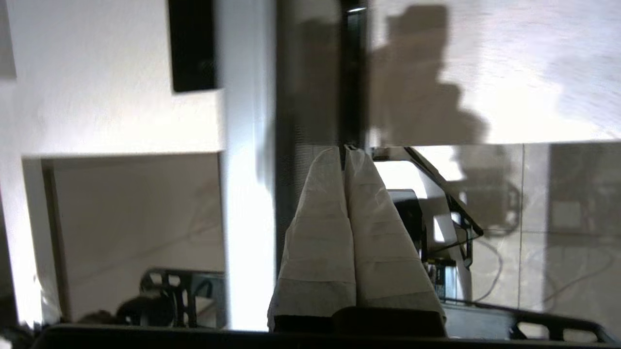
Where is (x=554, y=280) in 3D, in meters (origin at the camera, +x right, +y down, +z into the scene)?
(0.840, 0.358, 1.061)

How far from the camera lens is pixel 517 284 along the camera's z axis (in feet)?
3.609

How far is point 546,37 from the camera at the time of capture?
0.339 metres

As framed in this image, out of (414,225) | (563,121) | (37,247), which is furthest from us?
(414,225)

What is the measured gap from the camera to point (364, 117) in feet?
1.344

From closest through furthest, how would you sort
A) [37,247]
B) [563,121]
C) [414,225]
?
1. [563,121]
2. [37,247]
3. [414,225]

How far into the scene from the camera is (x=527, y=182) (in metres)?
1.032

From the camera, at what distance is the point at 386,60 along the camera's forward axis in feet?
1.302

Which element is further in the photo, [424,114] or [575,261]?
[575,261]

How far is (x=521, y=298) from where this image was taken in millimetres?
1104

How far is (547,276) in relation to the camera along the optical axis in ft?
3.496

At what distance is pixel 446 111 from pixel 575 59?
0.137 metres

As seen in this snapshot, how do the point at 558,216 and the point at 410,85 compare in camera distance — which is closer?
the point at 410,85

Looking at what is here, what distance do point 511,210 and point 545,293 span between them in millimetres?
323

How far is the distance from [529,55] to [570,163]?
0.871 m

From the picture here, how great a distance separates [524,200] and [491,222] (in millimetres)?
128

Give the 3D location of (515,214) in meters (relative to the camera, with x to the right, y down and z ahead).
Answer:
(0.703, 0.131, 1.062)

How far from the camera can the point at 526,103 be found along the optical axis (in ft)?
1.156

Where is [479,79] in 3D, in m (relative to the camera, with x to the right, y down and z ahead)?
(0.198, -0.114, 0.365)

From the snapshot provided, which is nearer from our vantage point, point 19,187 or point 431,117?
point 431,117

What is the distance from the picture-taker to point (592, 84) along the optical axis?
33.2cm

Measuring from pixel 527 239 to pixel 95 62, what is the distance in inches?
51.59

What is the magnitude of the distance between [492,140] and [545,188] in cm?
86.2
